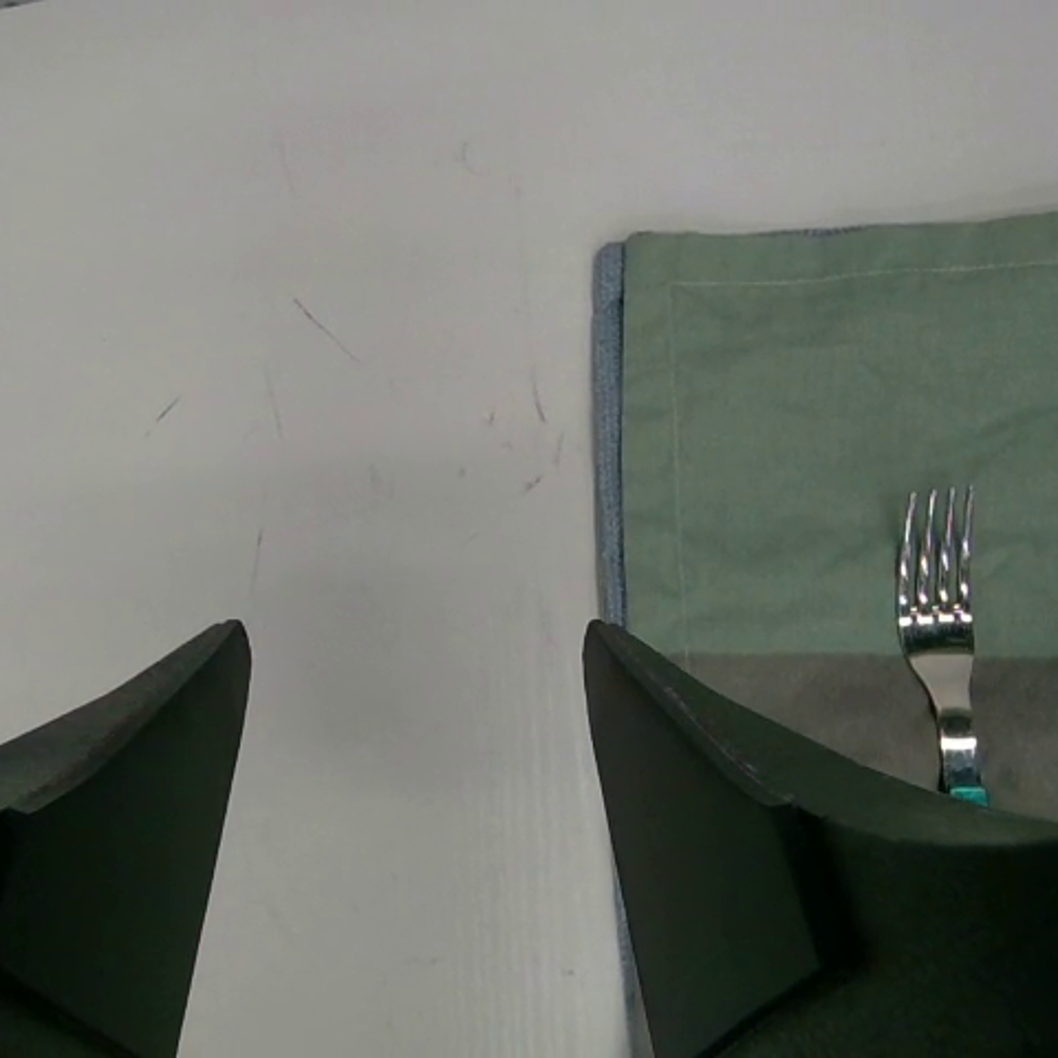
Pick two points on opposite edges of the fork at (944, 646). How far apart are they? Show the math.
True span ≈ 2.3 cm
Endpoints: (903, 649), (974, 645)
Span in pixels = √((974 − 903)² + (649 − 645)²) = 71 px
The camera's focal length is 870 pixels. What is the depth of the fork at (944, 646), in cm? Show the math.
Depth = focal length × true span / span in pixels = 870 × 2.3 / 71 = 28.2 cm
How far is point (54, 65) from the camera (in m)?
0.41
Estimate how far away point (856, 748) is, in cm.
29.7
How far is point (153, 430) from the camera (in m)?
0.37
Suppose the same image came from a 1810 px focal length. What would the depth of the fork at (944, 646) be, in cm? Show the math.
Depth = focal length × true span / span in pixels = 1810 × 2.3 / 71 = 58.6 cm
